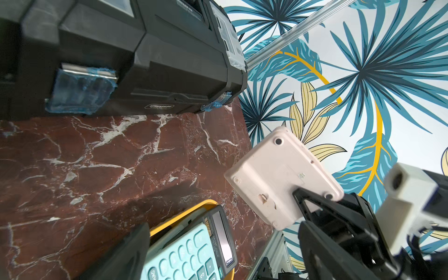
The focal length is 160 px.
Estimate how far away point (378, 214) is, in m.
0.203
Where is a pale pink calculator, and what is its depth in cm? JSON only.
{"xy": [279, 177], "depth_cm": 21.9}
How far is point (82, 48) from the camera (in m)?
0.125
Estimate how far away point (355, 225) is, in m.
0.179
